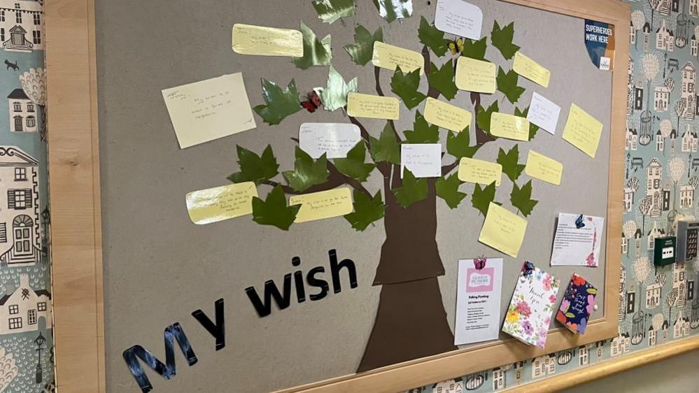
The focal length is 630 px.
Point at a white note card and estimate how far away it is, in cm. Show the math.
Position in the image: (209, 109)
Opposite edges: (170, 117), (249, 101)
Apparent size = √((249 − 170)² + (117 − 101)²) = 81 px
Physical size ≈ 16.9 cm
Distance = focal length × physical size ÷ apparent size = 630 × 16.9 ÷ 81 = 131.4 cm
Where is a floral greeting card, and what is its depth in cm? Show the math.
Position in the image: (532, 306)
Opposite edges: (525, 342), (539, 268)
Apparent size = √((539 − 525)² + (342 − 268)²) = 75 px
Physical size ≈ 21.0 cm
Distance = focal length × physical size ÷ apparent size = 630 × 21.0 ÷ 75 = 176.4 cm
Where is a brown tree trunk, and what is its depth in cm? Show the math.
Position in the image: (408, 288)
Opposite edges: (403, 361), (431, 179)
Apparent size = √((431 − 403)² + (361 − 179)²) = 184 px
Physical size ≈ 45.9 cm
Distance = focal length × physical size ÷ apparent size = 630 × 45.9 ÷ 184 = 157.2 cm
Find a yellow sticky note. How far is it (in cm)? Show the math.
Position in the image: (221, 203)
Opposite edges: (187, 210), (257, 194)
Apparent size = √((257 − 187)² + (210 − 194)²) = 72 px
Physical size ≈ 15.3 cm
Distance = focal length × physical size ÷ apparent size = 630 × 15.3 ÷ 72 = 133.9 cm
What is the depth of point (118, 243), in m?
1.269
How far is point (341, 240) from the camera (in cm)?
148.8
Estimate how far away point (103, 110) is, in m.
1.249
